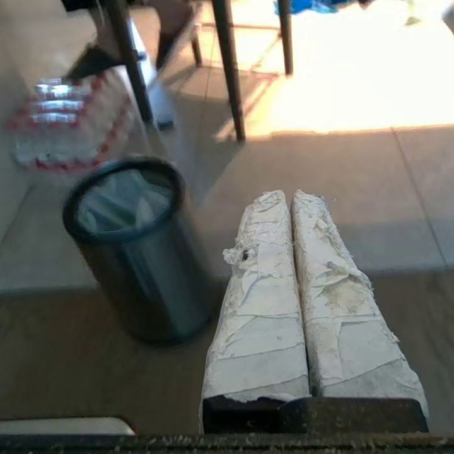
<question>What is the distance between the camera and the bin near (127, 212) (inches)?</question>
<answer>30.3 inches</answer>
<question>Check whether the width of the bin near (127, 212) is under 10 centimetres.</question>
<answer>no</answer>
